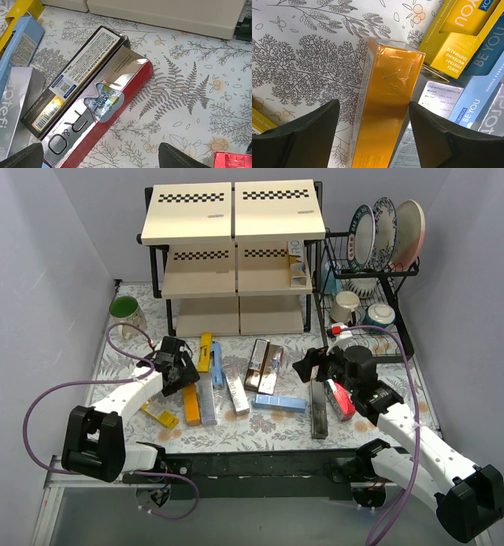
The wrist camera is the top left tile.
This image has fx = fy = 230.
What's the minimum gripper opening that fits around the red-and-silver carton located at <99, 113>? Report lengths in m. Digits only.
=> 0.058
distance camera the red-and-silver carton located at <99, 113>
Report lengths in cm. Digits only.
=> 29.7
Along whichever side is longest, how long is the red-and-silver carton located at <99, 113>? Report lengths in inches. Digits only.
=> 7.3
